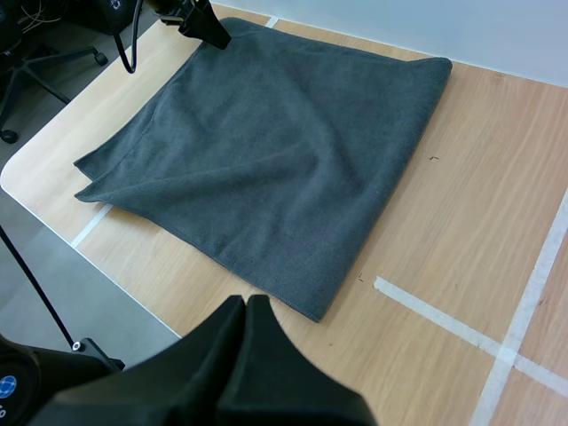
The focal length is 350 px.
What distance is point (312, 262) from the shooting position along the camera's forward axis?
0.336m

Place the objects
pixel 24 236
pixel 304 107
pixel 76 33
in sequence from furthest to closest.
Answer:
1. pixel 76 33
2. pixel 24 236
3. pixel 304 107

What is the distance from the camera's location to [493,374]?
270 mm

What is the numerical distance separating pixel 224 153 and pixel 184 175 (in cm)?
5.6

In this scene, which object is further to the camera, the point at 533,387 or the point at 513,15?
the point at 513,15

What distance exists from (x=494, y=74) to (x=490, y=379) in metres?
0.338

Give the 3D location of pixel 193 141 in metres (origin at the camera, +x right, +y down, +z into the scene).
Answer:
(-0.122, -0.097, 0.446)

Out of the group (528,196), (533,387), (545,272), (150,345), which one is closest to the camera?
(533,387)

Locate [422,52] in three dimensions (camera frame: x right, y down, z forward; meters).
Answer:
(0.176, -0.215, 0.448)

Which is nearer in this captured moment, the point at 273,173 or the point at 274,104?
the point at 273,173

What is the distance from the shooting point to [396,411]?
0.273 meters

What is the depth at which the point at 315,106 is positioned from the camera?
0.433 m

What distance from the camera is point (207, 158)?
0.428 m

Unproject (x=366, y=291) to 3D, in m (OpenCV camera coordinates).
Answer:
(0.074, 0.071, 0.321)

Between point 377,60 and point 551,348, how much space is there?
36.8cm

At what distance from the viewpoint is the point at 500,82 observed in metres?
0.398

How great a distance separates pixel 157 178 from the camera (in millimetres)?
429

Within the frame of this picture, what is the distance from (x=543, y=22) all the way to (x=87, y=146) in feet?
1.882

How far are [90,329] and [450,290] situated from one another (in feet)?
4.154

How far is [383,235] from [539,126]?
0.208 m

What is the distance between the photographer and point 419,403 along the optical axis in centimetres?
27.2

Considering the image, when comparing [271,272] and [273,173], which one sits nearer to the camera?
[271,272]

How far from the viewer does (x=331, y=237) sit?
13.60 inches
